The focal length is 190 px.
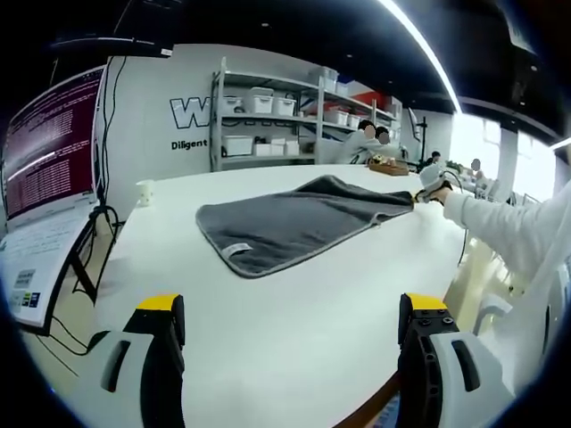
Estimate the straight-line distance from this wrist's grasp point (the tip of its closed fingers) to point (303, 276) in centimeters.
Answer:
17.0

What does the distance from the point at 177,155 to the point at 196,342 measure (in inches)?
106.78

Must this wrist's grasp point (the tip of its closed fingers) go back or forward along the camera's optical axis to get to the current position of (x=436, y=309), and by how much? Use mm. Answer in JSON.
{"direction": "back", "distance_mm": 60}

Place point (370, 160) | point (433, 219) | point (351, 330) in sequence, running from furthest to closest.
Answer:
point (370, 160) > point (433, 219) > point (351, 330)

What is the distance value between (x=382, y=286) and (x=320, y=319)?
12.1 cm

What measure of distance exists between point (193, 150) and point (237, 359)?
9.081 feet

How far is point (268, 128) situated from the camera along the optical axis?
9.435 feet

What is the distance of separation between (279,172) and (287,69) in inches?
107.28

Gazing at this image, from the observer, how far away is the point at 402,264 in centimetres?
30.8

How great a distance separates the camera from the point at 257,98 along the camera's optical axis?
195.8 cm

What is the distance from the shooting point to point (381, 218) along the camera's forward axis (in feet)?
1.654

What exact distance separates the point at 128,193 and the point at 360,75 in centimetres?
490.8

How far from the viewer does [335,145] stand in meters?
2.020

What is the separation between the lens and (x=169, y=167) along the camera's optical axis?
2.221 m

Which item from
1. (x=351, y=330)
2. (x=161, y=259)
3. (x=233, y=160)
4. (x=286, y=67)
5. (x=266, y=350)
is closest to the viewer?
(x=266, y=350)

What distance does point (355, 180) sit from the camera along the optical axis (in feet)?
3.268

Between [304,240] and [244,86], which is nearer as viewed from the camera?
[304,240]

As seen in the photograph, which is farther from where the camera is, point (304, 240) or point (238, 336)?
point (304, 240)

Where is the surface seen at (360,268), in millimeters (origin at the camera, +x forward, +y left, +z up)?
(302, -125, -95)

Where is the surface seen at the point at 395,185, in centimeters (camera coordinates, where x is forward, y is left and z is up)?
(97.2, -62.5, 16.4)

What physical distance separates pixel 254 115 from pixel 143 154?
160.8cm

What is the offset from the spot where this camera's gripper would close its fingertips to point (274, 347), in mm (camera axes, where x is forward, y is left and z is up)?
(45, 13, -95)

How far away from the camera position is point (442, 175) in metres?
0.424

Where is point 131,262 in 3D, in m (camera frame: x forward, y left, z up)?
(0.262, 0.304, -0.094)

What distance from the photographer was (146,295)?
0.203m

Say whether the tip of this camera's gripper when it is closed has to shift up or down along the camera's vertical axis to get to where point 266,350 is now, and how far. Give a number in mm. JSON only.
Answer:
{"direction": "down", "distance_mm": 97}

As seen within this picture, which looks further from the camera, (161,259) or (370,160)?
(370,160)
